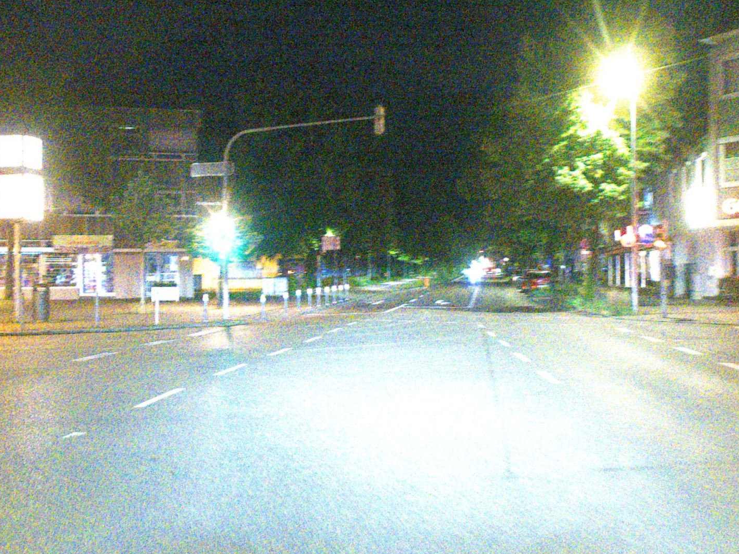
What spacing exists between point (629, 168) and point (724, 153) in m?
4.10

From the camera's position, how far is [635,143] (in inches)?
1160

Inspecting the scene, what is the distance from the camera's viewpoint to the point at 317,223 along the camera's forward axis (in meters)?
52.7

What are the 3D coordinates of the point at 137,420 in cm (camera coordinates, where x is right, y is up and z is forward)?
(-238, -140, 869)

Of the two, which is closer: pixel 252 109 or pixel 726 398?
pixel 726 398

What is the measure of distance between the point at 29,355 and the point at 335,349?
6.05 metres

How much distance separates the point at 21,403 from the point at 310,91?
181 ft

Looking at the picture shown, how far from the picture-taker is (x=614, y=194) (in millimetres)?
31763

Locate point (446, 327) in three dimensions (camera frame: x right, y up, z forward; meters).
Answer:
(2.19, -1.37, 23.82)

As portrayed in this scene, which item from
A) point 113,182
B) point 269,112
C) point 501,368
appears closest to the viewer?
point 501,368

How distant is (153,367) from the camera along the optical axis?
1415cm

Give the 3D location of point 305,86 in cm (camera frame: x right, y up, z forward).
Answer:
(-486, 1380, 6353)

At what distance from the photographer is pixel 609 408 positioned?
9.75 meters

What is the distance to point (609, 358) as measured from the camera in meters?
15.6

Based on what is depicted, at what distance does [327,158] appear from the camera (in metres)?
56.2

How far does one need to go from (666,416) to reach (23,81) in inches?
1401

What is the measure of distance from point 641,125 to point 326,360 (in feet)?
73.3

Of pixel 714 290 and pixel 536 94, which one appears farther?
pixel 714 290

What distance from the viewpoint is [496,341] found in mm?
19317

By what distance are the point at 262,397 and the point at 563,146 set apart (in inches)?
963

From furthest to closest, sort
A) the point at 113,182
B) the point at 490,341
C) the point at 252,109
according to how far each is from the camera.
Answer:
the point at 252,109
the point at 113,182
the point at 490,341

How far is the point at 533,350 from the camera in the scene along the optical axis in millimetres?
17117

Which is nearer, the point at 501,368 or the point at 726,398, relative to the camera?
the point at 726,398
